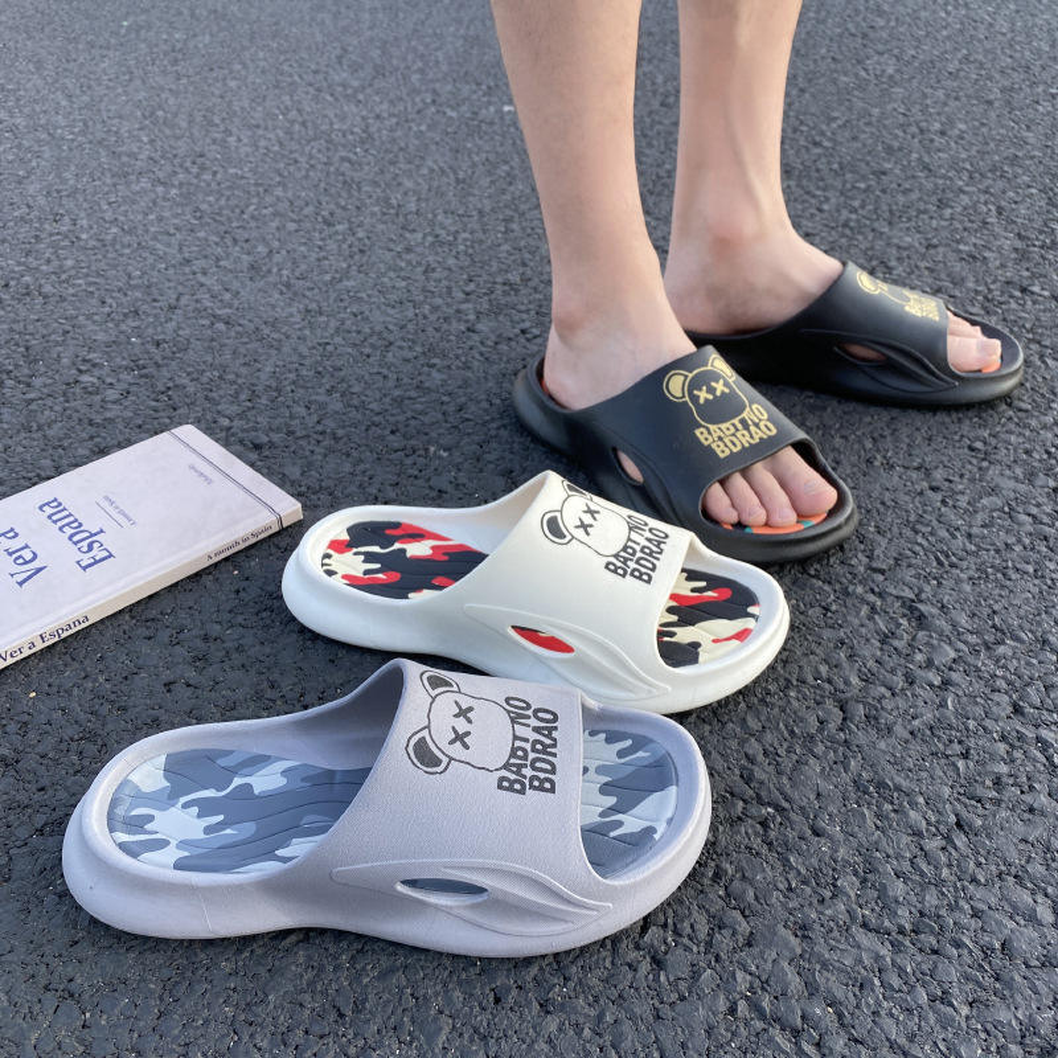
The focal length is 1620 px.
Q: Is the white slide sandal located at [545, 594]'s width under 5 centimetres? (yes/no)
A: No.
Q: What is the real-world size of the white slide sandal located at [545, 594] at its longest? Measure in cm.
A: About 25.6 centimetres.
Q: Determine the physical width of the black slide sandal located at [687, 450]. Measure in cm.
A: About 9.5 centimetres.
Q: The gray slide sandal located at [401, 819] length? Measure in cm.
A: About 28.5 centimetres.
Q: Report the longest visible dimension of the blue camouflage insole located at [314, 798]. Measure in cm.
A: About 26.3 centimetres.
Q: how wide would u say the gray slide sandal located at [401, 819] is
Measure in cm.
A: About 12.3 centimetres.
Q: Tell me the distance from the viewpoint to the black slide sandal located at [687, 450]. Measure in cm.
A: About 90.9 centimetres.
